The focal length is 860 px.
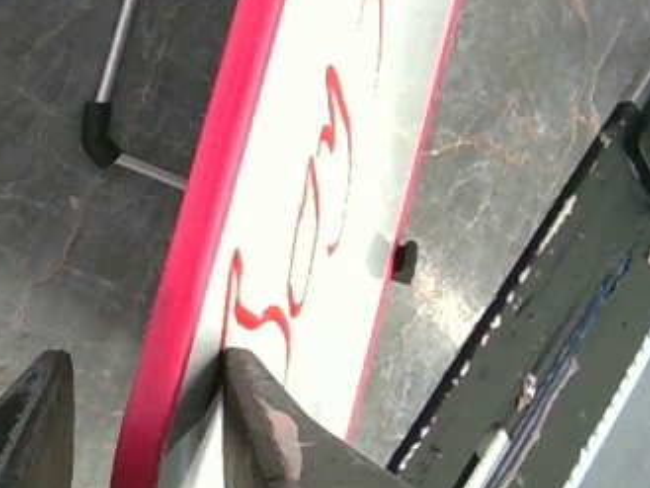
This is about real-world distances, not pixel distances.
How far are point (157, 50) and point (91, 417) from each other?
15.0 cm

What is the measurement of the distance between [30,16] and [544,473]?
0.376m

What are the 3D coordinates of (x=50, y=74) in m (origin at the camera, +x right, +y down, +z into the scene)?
(-0.104, -0.064, 0.310)

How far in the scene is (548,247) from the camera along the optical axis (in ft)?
1.673

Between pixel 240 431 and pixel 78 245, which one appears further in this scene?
pixel 78 245

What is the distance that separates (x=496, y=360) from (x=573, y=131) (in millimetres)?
140

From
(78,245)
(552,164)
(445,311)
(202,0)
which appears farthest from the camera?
(552,164)

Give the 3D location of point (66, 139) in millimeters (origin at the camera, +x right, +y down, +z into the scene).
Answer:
(-99, -40, 315)

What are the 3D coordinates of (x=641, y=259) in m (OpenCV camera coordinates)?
(0.187, 0.010, 0.565)

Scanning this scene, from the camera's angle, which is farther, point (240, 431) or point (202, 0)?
point (202, 0)

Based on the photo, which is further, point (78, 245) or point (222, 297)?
point (78, 245)

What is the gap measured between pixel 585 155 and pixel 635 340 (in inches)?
4.75

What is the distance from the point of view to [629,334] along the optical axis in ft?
1.840

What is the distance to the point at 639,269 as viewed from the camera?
0.563 meters

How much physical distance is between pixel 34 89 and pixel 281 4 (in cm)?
20.5

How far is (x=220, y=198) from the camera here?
0.123m

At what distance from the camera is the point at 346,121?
0.692 ft

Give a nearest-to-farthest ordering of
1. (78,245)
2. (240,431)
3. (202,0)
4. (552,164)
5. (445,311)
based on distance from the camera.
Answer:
(240,431), (78,245), (202,0), (445,311), (552,164)

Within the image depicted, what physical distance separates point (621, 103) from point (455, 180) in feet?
0.498

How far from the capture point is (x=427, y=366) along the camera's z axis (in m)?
0.451

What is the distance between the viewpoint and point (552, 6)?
0.504 meters

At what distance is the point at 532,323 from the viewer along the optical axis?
503 millimetres

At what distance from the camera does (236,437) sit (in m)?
0.116
